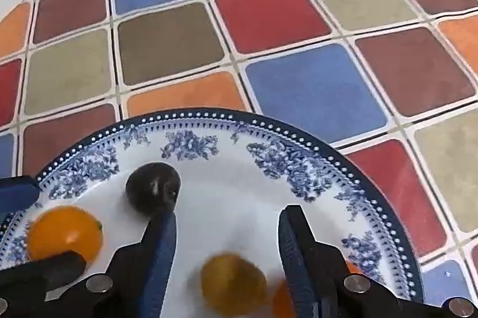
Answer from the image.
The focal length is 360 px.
[request] So that the arms' paths don't cross, which object should the right-hand arm in the image handle, the yellow fruit at [234, 283] or the dark plum at [153, 181]?
[reply] the yellow fruit
[request] Switching this landscape shot to portrait by rotating it 90 degrees to the left, is the orange fruit at [63, 233] above or below the dark plum at [153, 181]?
[reply] below
[request] When the orange fruit at [63, 233] is dragged toward the photo's centre, which side of it trails, right or left?
[reply] left
